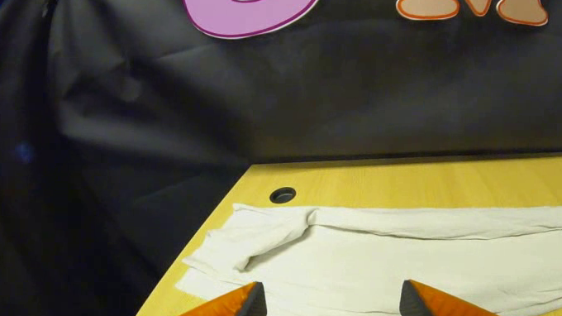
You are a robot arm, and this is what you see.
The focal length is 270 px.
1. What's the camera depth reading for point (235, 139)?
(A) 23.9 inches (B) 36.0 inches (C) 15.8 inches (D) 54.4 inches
A
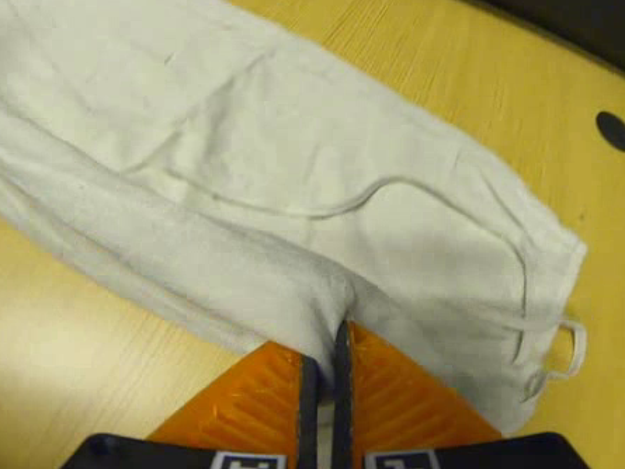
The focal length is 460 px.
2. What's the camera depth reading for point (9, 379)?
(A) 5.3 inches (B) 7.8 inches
B
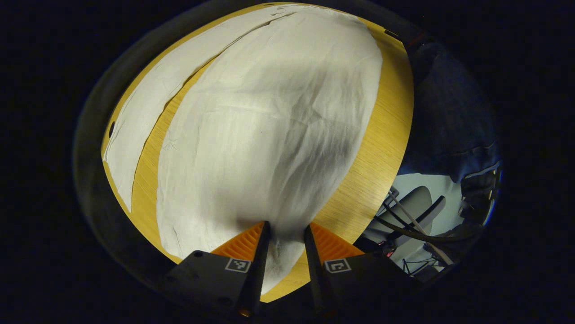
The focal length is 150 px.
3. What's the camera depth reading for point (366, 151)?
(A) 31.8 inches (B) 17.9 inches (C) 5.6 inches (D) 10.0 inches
C
